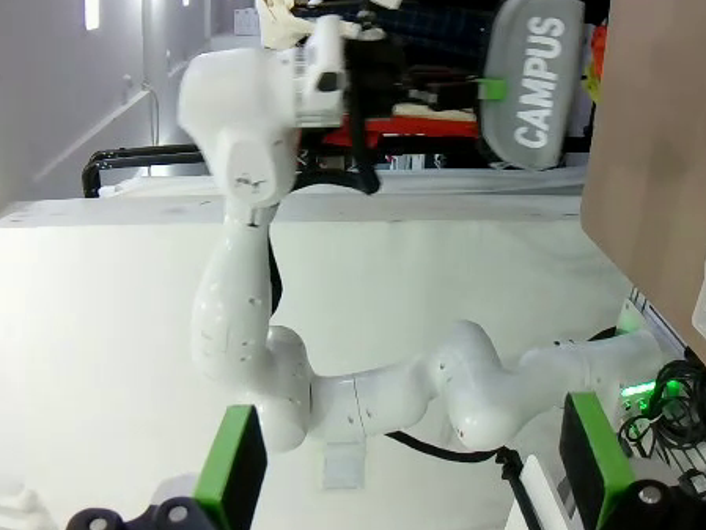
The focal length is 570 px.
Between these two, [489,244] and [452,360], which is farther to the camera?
[489,244]

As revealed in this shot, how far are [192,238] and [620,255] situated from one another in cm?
140.9

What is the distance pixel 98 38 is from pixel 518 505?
3.14 m

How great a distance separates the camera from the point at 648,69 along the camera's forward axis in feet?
2.27

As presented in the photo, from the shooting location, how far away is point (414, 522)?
2.72m

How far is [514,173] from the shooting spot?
2.34m

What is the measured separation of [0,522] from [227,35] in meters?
5.38

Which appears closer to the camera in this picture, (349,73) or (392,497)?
(349,73)

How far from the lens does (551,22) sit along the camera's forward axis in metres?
0.54

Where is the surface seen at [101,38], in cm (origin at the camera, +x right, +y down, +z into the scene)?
(-151.4, -131.2, 297.8)

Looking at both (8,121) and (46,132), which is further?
(46,132)

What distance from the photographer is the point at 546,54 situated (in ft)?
1.83

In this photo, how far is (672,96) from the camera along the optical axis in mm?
646

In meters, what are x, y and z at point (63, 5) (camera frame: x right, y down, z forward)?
(-1.477, -1.268, 2.402)

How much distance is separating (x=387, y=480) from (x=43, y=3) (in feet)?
8.97

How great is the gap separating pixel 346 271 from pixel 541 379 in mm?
1132

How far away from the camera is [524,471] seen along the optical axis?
1.31 metres

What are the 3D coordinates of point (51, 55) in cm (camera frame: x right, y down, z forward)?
(-147.0, -97.8, 235.4)

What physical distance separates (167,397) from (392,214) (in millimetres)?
1142

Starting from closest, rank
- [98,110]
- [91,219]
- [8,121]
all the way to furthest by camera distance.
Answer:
[91,219] < [8,121] < [98,110]

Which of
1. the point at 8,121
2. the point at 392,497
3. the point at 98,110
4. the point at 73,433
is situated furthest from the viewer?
the point at 98,110

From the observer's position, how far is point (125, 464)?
7.710 ft

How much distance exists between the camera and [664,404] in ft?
2.71
